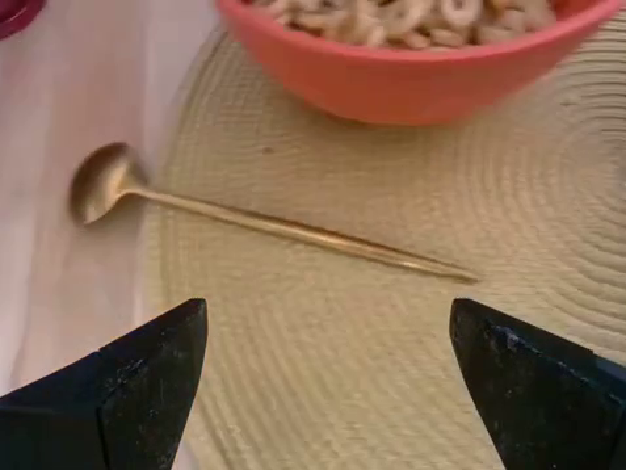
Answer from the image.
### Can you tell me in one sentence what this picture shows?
A gold-coloured spoon with a long thin handle lies on a ridged tan placemat, near a reddish-orange bowl of ring-shaped cereal and between two dark gripper fingers.

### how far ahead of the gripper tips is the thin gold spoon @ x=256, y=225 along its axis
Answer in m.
About 0.076m.

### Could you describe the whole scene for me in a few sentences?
A round, tan placemat with circular ridges sits on a pale, pinkish table, with a reddish-orange bowl of cereal rings at the top of the view. A slender gold spoon lies across the mat with its head over the table at the left. Two black gripper fingers reach in from the bottom corners, and part of a dark red object shows at the top left.

